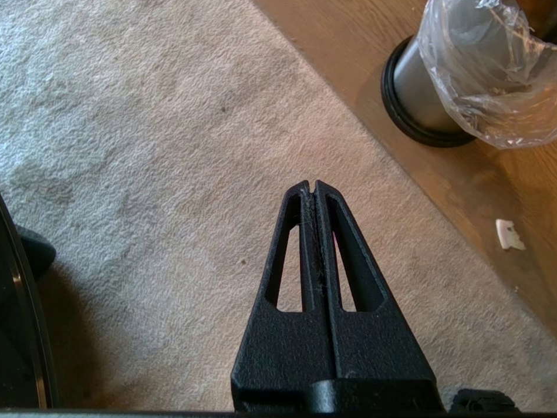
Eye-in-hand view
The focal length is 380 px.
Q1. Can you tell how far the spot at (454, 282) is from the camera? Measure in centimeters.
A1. 68.4 cm

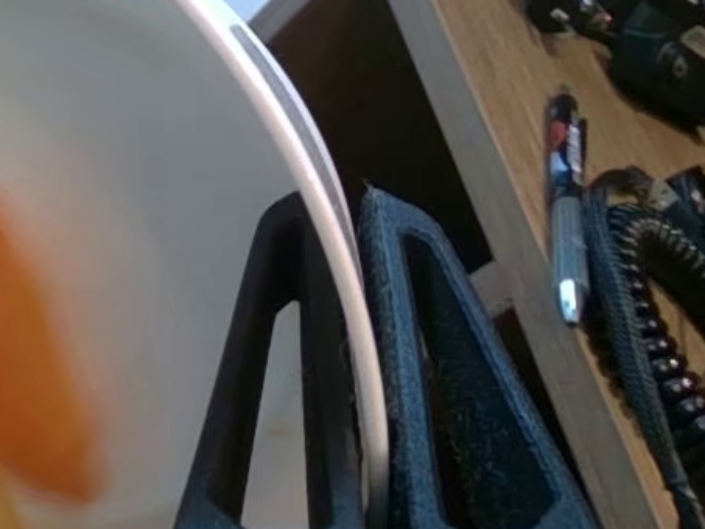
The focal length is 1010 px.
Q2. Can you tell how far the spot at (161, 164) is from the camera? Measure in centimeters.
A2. 12.8 cm

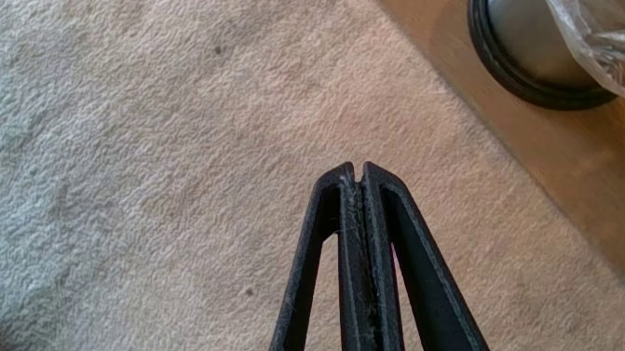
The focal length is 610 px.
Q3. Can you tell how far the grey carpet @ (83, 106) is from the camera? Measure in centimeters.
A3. 70.8 cm

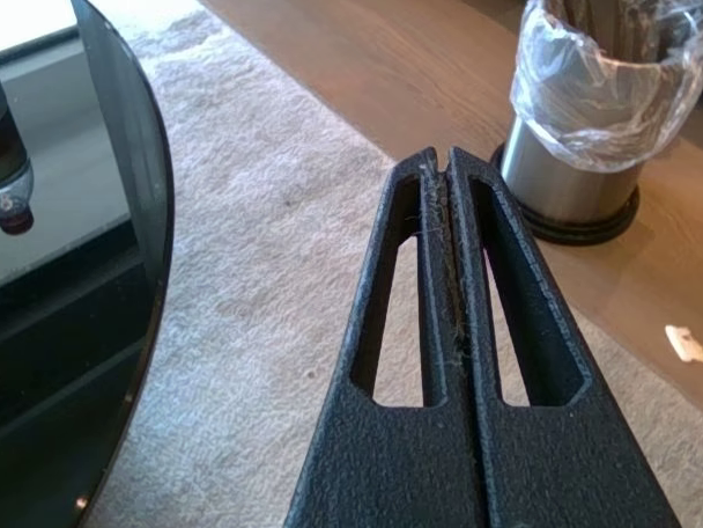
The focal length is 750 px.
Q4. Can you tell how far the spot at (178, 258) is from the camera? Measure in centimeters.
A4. 102.7 cm

